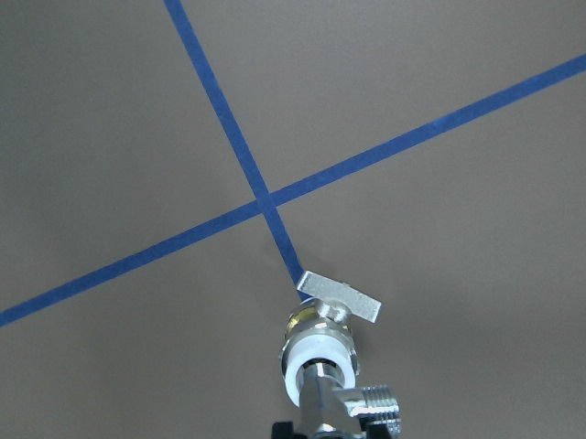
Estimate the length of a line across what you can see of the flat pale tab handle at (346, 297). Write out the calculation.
Physical size ≈ 4.7 cm
Edge pixels: (301, 279), (379, 311)
Apparent size = √((379 − 301)² + (311 − 279)²) = 84 px
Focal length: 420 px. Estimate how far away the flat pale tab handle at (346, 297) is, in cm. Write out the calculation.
Distance = focal length × physical size ÷ apparent size = 420 × 4.7 ÷ 84 = 23.5 cm
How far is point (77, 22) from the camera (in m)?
0.281
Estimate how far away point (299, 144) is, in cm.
28.1
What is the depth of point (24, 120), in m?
0.289
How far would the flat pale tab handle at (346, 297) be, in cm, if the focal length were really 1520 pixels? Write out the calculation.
Distance = focal length × physical size ÷ apparent size = 1520 × 4.7 ÷ 84 = 85.0 cm
